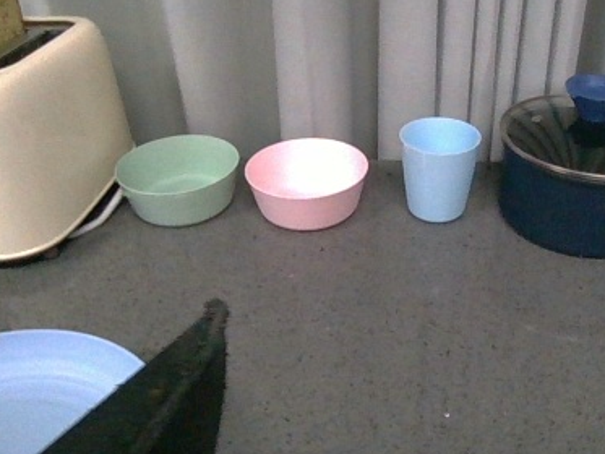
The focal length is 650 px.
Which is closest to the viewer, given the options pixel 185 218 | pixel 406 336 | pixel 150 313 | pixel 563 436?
pixel 563 436

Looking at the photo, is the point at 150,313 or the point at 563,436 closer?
the point at 563,436

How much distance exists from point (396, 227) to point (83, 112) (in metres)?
0.309

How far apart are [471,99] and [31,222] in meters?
0.435

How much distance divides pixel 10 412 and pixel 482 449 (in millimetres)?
297

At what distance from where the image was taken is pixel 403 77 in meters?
0.652

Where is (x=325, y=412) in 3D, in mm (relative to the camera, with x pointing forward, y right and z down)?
(429, 16, 120)

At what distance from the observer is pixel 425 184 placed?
58.4 centimetres

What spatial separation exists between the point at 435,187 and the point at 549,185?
0.337 feet

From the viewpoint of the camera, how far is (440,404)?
0.425 meters

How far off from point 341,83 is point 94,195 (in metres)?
0.266

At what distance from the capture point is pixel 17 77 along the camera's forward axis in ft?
1.750

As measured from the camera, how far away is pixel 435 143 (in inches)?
24.74

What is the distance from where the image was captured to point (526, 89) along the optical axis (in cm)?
65.4

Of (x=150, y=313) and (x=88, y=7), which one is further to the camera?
(x=88, y=7)

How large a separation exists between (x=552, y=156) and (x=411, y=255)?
0.150m

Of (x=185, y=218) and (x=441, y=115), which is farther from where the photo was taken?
(x=441, y=115)

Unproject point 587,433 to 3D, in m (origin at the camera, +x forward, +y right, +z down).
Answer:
(0.397, 0.180, 0.131)

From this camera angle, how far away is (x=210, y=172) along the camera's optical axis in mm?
688

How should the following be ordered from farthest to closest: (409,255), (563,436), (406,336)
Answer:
1. (409,255)
2. (406,336)
3. (563,436)

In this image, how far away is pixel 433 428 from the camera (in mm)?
410

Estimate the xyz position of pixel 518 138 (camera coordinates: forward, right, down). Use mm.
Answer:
(561, 195, -80)

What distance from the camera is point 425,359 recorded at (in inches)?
18.21
